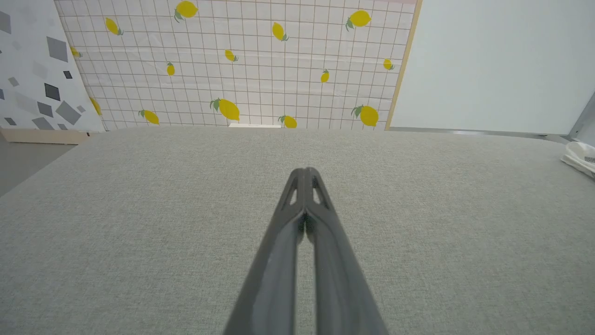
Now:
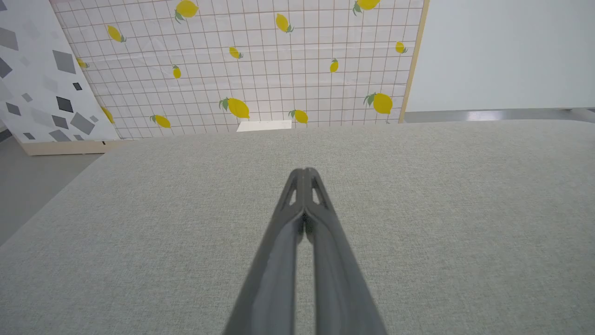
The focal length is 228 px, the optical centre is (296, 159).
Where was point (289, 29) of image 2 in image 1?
[284, 37]
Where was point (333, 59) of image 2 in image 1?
[325, 70]
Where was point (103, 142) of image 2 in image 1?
[87, 133]
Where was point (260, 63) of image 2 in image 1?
[254, 67]
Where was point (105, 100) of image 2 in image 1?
[95, 91]
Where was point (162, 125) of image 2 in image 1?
[150, 121]
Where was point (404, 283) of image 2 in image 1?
[371, 262]
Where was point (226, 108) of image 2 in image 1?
[216, 108]
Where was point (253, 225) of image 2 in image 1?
[233, 206]
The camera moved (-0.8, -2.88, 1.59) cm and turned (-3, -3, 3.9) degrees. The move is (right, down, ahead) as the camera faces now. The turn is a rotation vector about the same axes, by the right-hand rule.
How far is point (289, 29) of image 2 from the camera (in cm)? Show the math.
Same point in image 1: (284, 37)
Lens distortion: small
Corrected for the turn = (284, 37) rotated by (3, 3, -3.9) degrees = (287, 22)
Shift in y = 22 - 29 = -7 px, too small to triangulate
Depth ≈ 77.7 cm
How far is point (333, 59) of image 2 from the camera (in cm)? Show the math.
Same point in image 1: (325, 70)
Lens distortion: small
Corrected for the turn = (325, 70) rotated by (3, 3, -3.9) degrees = (331, 53)
Shift in y = 53 - 59 = -6 px, too small to triangulate
Depth ≈ 83.5 cm
